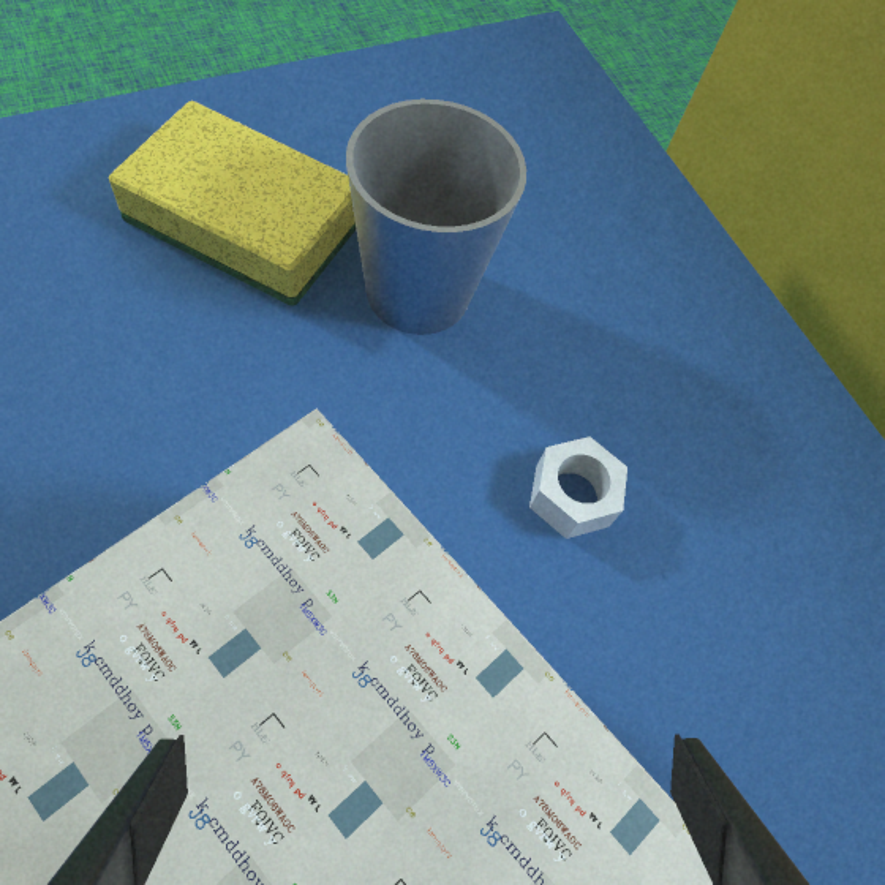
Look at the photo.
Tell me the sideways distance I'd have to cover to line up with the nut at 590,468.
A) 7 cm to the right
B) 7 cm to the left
A

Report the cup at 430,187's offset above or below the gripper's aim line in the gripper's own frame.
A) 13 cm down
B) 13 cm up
B

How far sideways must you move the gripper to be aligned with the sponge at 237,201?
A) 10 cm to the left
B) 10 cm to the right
A

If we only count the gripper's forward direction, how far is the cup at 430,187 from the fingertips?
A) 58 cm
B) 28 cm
B

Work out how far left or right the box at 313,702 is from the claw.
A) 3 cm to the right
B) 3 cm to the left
B

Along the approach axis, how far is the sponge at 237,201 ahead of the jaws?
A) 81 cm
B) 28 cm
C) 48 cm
B

